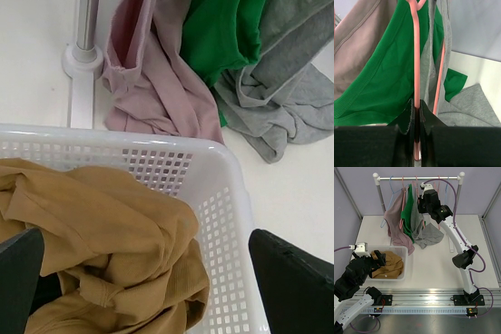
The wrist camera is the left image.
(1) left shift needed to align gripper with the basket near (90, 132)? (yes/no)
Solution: yes
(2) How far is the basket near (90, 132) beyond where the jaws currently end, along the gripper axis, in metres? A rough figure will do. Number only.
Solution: 0.20
